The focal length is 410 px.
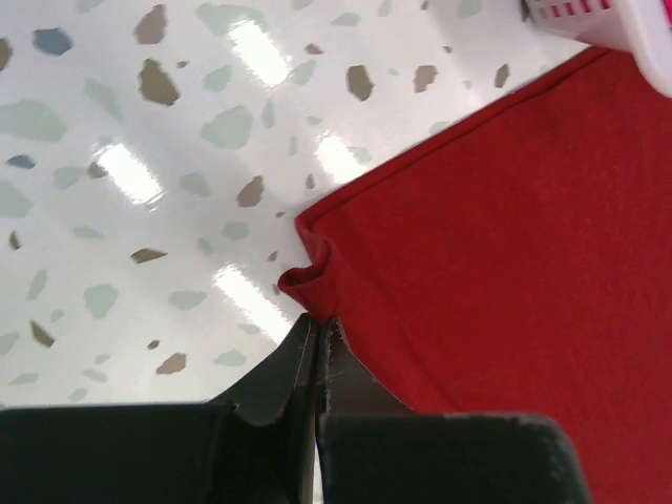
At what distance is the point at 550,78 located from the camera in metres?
0.252

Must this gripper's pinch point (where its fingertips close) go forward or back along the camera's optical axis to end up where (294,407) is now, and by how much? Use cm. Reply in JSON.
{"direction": "back", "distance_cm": 7.6}

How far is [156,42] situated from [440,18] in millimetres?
152

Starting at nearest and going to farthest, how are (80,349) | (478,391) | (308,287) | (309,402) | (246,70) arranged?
(309,402) → (308,287) → (246,70) → (80,349) → (478,391)

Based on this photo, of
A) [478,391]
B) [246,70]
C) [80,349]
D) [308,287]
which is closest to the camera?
[308,287]

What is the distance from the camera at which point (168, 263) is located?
23.6cm

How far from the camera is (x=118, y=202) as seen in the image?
220mm

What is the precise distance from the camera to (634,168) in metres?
0.285

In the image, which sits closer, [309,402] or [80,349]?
[309,402]

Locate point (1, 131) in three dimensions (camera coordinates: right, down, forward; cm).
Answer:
(-16.7, -6.1, 19.9)

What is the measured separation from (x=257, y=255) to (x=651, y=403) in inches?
14.82

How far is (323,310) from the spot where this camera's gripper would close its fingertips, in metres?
0.005

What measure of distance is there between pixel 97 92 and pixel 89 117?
1.3cm

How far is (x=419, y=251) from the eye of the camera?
0.267 meters

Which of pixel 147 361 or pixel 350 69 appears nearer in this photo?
pixel 350 69

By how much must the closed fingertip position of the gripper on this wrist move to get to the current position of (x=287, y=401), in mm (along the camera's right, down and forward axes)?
(-2, 2, -74)

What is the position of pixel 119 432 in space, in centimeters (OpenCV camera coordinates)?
(-1.8, 1.4, 3.2)

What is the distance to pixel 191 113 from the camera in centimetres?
21.5

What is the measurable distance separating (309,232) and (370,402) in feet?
0.583

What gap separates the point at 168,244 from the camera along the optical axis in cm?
23.2

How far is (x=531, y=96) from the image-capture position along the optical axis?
9.95 inches

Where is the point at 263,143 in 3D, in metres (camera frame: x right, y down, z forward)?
(-0.044, -0.062, 0.227)

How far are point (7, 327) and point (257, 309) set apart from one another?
138 mm

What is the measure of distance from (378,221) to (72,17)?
187 mm

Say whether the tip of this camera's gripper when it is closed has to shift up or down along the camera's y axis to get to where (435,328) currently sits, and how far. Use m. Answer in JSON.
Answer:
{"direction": "down", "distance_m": 0.027}

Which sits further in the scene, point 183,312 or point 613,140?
point 613,140

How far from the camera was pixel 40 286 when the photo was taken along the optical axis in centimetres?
22.4
